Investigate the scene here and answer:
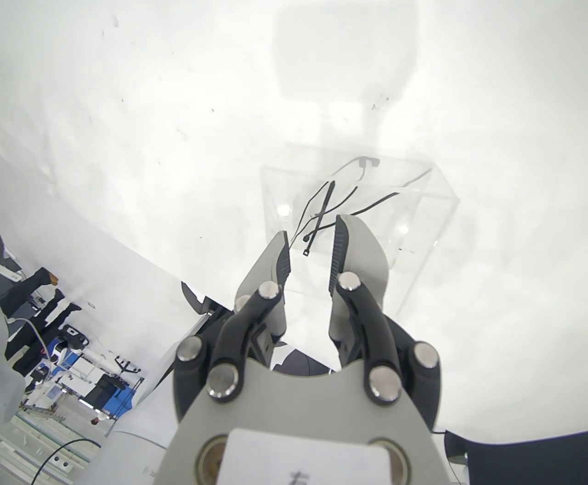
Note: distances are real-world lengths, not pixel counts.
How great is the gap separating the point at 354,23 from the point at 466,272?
169 mm

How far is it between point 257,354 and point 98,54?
0.720ft

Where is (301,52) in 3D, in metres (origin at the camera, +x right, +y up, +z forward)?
(-0.003, 0.093, 0.108)

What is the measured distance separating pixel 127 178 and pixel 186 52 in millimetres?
135

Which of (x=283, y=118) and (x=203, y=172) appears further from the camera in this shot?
(x=203, y=172)

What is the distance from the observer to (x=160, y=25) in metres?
0.114

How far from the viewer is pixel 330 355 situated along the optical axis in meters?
0.290

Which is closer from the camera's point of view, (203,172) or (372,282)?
(372,282)

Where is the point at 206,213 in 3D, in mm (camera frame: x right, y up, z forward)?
(-91, 19, 194)

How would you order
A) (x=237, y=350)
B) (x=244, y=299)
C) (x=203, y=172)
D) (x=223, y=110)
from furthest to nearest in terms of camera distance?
(x=203, y=172)
(x=223, y=110)
(x=244, y=299)
(x=237, y=350)

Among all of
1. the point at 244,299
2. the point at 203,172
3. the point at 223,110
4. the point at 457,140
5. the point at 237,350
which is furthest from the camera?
the point at 203,172

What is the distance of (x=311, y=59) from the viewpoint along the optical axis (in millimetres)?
108

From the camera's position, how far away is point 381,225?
0.155 metres

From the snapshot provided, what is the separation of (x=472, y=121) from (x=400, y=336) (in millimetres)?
108

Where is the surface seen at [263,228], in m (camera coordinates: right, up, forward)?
(-0.036, 0.006, 0.186)

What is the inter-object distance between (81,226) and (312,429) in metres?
2.471

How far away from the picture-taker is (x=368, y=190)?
0.142 m

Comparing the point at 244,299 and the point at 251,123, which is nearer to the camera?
the point at 244,299

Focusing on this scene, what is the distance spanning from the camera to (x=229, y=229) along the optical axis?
198 millimetres

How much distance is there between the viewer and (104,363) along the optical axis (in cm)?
487.7

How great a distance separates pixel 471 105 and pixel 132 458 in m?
0.641

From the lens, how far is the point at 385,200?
0.144m

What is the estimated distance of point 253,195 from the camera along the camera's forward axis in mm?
169
